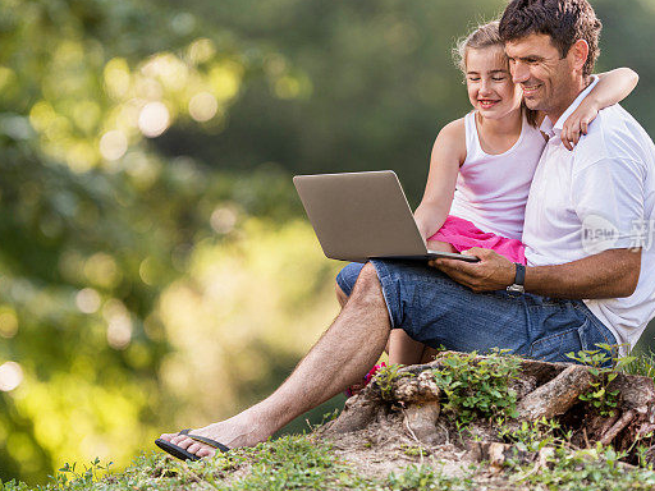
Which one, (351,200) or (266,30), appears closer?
(351,200)

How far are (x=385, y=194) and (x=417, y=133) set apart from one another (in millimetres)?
25918

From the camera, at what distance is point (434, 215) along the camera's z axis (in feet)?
30.1

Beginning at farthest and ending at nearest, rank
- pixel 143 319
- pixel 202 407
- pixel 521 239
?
pixel 202 407
pixel 143 319
pixel 521 239

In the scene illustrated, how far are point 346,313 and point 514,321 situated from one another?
0.68 m

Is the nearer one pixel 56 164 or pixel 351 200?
pixel 351 200

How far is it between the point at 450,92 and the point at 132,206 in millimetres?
12516

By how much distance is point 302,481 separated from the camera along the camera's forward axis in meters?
7.49

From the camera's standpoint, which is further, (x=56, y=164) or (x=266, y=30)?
(x=266, y=30)

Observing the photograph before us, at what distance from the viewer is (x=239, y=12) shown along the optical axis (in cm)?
3634

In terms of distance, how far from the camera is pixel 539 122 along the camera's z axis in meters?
9.35

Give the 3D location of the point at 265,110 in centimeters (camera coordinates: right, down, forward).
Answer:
(-92, -199, 3622)

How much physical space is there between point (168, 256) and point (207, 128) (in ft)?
38.5

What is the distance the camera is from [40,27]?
15459 mm

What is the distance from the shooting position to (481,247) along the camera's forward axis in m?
9.11

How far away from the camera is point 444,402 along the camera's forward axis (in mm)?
8327

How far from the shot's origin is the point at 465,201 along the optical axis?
9.50 meters

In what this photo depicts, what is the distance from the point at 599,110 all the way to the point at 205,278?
2392cm

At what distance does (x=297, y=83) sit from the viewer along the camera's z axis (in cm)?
1861

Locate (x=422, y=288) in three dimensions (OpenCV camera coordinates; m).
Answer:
(0.34, 0.15, 8.62)

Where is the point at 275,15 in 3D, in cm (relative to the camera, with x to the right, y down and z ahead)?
(-75, -334, 3568)

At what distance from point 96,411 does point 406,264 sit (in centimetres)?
1103

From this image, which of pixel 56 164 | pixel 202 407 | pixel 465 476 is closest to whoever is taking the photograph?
pixel 465 476
